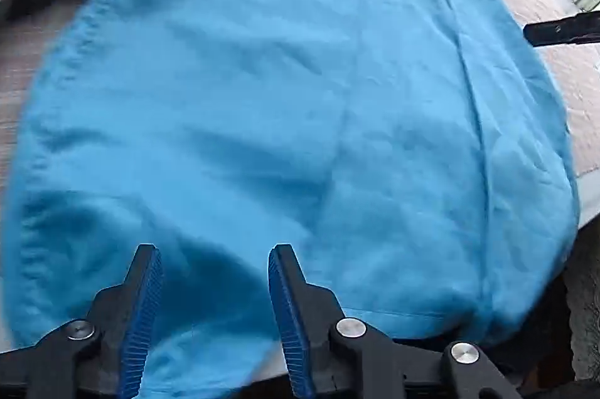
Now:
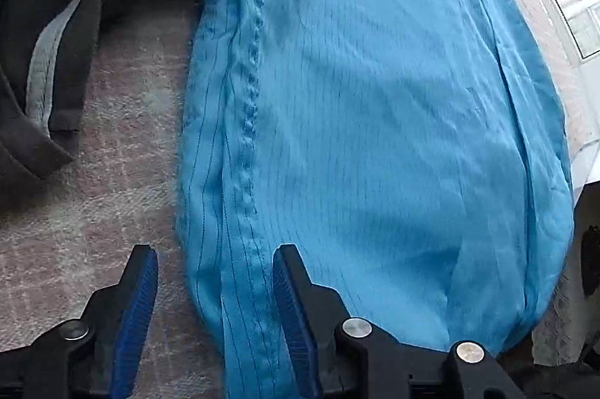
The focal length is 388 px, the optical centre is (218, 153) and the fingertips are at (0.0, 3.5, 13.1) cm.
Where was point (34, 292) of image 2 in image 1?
out of view
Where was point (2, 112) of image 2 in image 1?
out of view
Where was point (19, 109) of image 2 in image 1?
out of view
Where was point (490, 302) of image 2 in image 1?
[392, 262]
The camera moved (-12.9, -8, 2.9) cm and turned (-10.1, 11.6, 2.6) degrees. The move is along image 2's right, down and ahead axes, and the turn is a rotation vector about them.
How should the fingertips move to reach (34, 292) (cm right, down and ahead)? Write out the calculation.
Match in image 1: out of view, so can't triangulate
Depth: about 12.1 cm
Right of the camera: about -6.6 cm
Down from the camera: about 5.0 cm
Offset = (right, down, depth) - fingertips = (-6.6, 5.0, 12.1) - (0.0, 3.5, 13.1) = (-6.6, 1.5, -1.0) cm
If I closed now, would that point be between the fingertips? no
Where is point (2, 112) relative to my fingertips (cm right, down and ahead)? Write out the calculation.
Match in image 1: out of view, so can't triangulate
Depth: about 11.4 cm
Right of the camera: about -7.2 cm
Down from the camera: about -1.4 cm
Offset = (right, down, depth) - fingertips = (-7.2, -1.4, 11.4) - (0.0, 3.5, 13.1) = (-7.2, -4.9, -1.7) cm
If I closed now, would that point be between the fingertips? no
